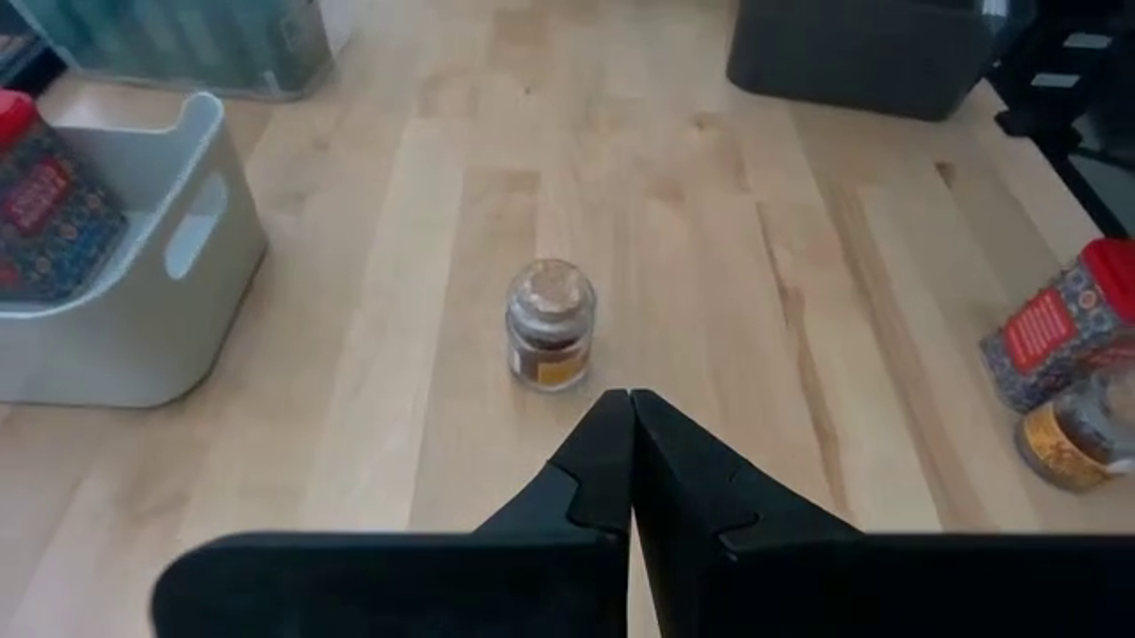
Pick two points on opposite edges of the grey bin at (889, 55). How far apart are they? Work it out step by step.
Physical size ~ 18.1 cm
Edges: (729, 60), (994, 60)
Size in the image = 994 - 729 = 265 px
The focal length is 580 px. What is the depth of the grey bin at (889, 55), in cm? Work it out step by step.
Depth = focal length * physical size / size in the image = 580 * 18.1 / 265 = 39.6 cm
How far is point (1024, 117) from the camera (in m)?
0.442
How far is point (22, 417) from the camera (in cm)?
25.6
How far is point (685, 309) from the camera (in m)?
0.317
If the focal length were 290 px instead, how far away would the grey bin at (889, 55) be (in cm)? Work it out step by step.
Depth = focal length * physical size / size in the image = 290 * 18.1 / 265 = 19.8 cm
